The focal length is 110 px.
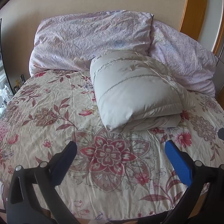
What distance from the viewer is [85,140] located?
0.232 metres

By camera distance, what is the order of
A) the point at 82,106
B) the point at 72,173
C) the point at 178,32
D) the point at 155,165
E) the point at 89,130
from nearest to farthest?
1. the point at 72,173
2. the point at 155,165
3. the point at 89,130
4. the point at 82,106
5. the point at 178,32

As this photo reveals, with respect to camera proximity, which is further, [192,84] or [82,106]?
[192,84]

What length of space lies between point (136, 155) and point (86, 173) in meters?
0.114

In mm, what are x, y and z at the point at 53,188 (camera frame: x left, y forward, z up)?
(39, 46, -48)

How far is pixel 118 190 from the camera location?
0.526 ft

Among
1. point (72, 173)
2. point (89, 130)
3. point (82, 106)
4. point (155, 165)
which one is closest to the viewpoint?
point (72, 173)

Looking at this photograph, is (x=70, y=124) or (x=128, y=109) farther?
(x=70, y=124)

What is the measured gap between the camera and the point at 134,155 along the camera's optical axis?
21.4 centimetres

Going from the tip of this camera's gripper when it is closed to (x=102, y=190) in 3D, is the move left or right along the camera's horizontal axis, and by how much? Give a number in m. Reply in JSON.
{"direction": "left", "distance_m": 0.033}

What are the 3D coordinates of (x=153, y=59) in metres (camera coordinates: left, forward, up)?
(-0.150, 0.340, 0.200)

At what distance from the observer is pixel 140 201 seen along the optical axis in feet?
0.470

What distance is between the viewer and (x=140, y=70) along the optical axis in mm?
251

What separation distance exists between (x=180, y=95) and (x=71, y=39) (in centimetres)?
52.2

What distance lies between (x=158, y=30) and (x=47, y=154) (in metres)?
0.658

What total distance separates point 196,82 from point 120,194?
63.6 centimetres

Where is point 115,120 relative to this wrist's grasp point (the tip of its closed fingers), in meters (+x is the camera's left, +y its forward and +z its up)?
(0.005, 0.073, 0.018)

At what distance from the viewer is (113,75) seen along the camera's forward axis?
247 millimetres

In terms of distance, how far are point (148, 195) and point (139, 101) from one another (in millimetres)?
193

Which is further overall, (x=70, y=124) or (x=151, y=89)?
(x=70, y=124)

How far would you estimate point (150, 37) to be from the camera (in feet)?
1.338

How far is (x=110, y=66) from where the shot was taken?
0.266 metres

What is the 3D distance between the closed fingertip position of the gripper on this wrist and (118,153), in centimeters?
10.3

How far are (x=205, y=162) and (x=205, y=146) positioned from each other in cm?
6.2

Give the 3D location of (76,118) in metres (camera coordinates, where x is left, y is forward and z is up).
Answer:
(0.095, 0.271, -0.018)

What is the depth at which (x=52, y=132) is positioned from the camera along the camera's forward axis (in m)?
0.233

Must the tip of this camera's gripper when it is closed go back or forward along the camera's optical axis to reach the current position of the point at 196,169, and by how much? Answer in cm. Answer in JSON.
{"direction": "back", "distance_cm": 7.8}
